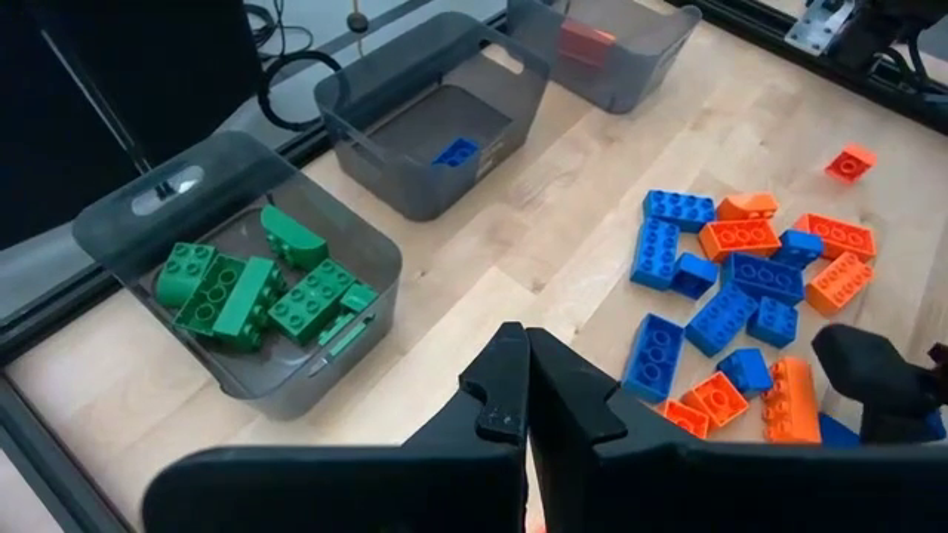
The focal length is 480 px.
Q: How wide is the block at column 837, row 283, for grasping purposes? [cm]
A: 3.2 centimeters.
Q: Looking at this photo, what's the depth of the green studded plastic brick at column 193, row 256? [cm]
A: 37.6 centimeters.
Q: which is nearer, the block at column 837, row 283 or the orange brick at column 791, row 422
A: The orange brick.
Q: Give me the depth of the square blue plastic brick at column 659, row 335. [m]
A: 0.384 meters.
